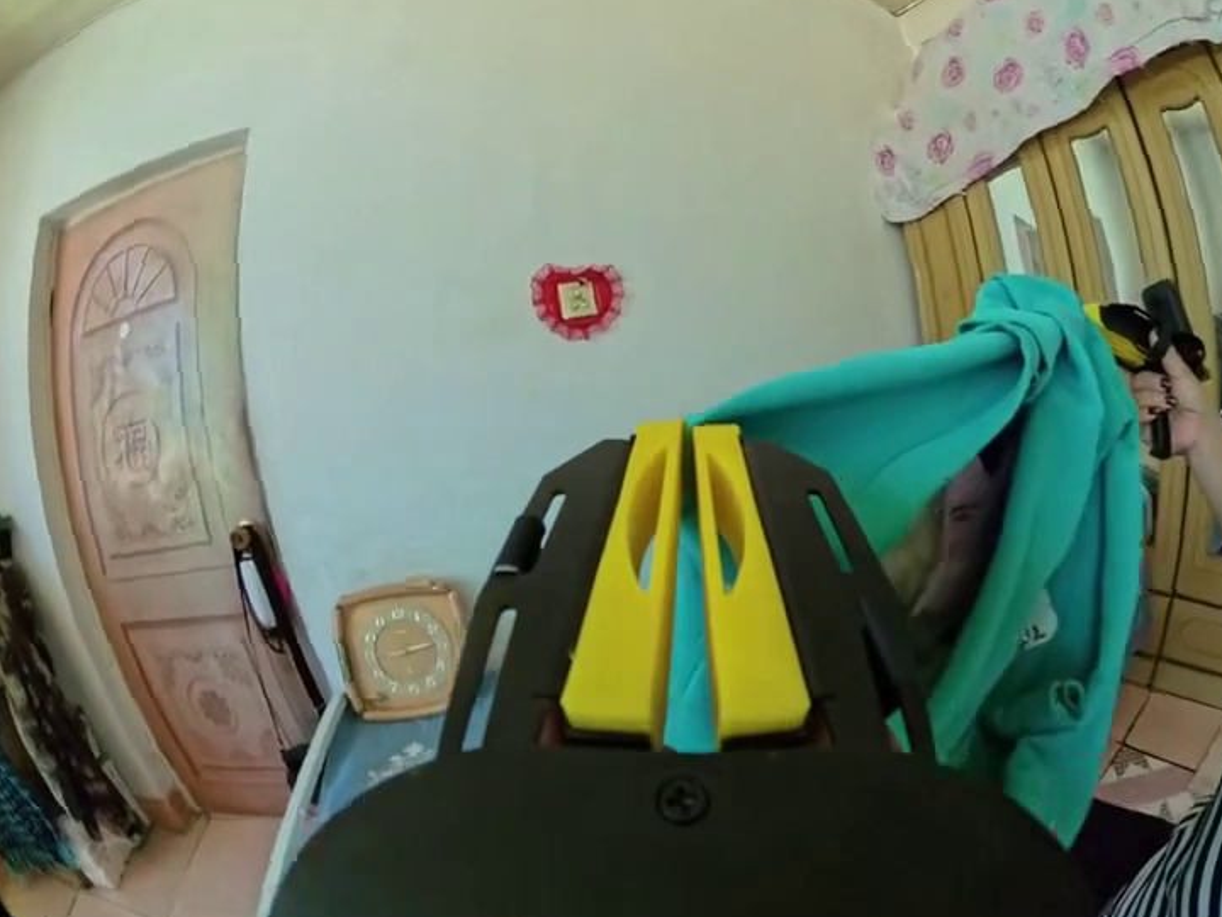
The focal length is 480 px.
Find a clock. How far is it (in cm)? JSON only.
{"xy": [397, 644], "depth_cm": 118.3}
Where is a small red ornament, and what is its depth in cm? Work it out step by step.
Location: (572, 304)
Edge pixels: (533, 303), (623, 303)
Apparent span = 623 − 533 = 90 px
True span ≈ 28.0 cm
Distance from the camera = focal length × true span / apparent span = 480 × 28.0 / 90 = 149.3 cm
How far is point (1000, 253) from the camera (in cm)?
152.7
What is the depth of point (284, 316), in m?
1.069
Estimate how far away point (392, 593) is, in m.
1.204
